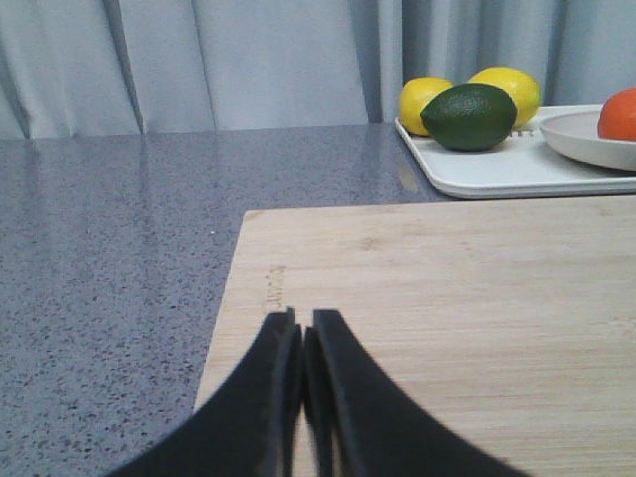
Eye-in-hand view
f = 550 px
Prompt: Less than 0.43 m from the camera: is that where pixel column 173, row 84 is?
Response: No.

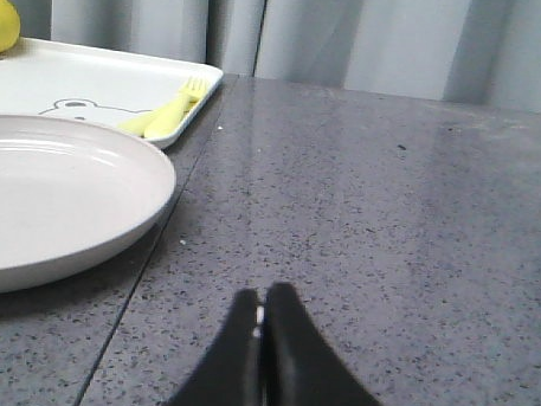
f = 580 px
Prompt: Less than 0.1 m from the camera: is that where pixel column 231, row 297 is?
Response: No.

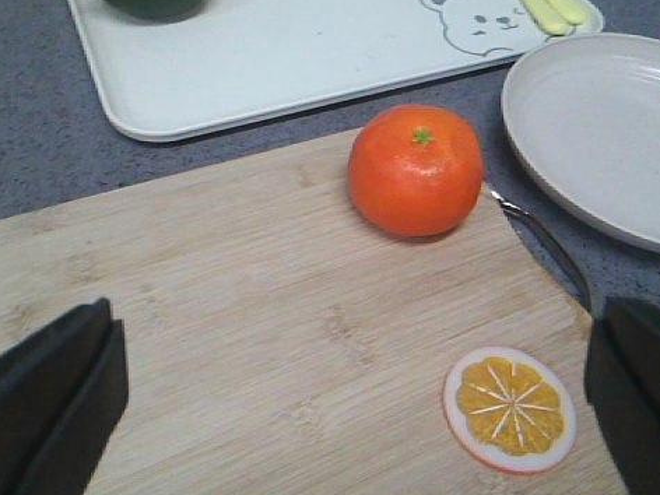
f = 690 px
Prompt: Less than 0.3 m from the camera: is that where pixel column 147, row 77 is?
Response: No.

